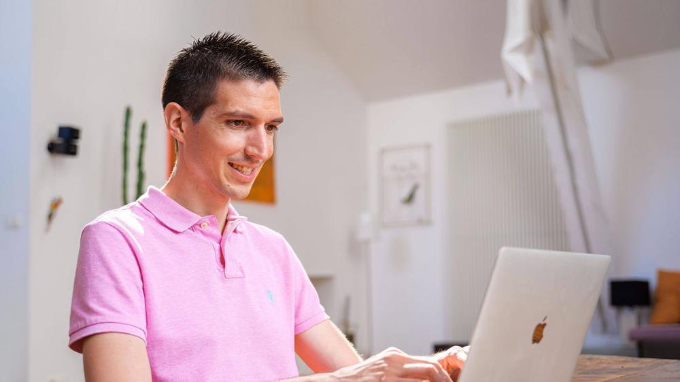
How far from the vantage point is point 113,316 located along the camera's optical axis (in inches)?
47.7

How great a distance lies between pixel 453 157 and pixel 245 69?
6638 millimetres

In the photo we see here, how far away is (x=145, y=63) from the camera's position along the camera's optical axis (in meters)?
5.79

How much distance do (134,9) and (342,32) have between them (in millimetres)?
2696

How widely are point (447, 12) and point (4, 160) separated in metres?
4.27

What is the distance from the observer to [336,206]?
8125 mm

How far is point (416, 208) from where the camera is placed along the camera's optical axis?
8250mm

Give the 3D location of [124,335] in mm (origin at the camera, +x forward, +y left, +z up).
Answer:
(1209, 348, -233)

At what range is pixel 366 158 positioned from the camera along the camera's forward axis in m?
8.70

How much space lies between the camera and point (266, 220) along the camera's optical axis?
22.9ft

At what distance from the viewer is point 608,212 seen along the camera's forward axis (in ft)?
23.1

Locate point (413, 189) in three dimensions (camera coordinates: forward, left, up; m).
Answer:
(8.26, -0.81, 0.02)

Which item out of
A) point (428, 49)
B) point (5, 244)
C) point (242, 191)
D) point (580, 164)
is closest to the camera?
point (242, 191)

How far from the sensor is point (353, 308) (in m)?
8.22

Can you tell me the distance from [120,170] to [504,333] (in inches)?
187

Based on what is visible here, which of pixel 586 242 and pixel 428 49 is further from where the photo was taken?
pixel 428 49

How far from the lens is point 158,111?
5.89m

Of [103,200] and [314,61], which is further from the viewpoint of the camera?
[314,61]

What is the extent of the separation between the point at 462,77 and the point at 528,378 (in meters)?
6.98

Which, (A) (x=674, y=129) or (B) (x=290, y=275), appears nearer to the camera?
(B) (x=290, y=275)

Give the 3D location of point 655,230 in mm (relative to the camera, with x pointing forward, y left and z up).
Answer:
(6801, -2864, -355)

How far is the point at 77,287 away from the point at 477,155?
267 inches

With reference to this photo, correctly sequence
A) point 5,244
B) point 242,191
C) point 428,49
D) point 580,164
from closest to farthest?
point 242,191 → point 5,244 → point 580,164 → point 428,49
